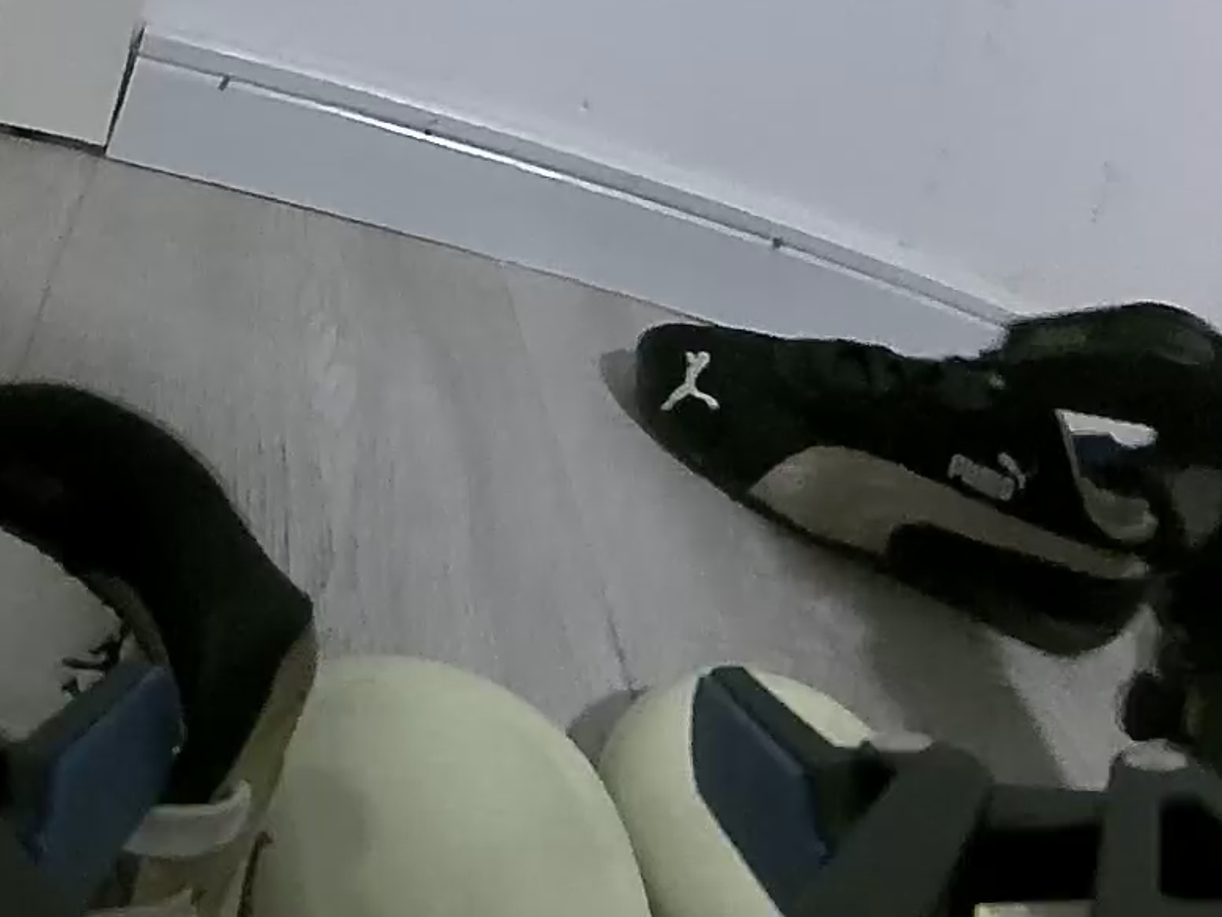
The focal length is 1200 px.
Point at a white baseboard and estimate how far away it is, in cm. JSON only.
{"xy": [271, 131], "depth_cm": 53.7}
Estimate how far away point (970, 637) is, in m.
0.438
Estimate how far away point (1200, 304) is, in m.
0.655
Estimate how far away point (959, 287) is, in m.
0.629
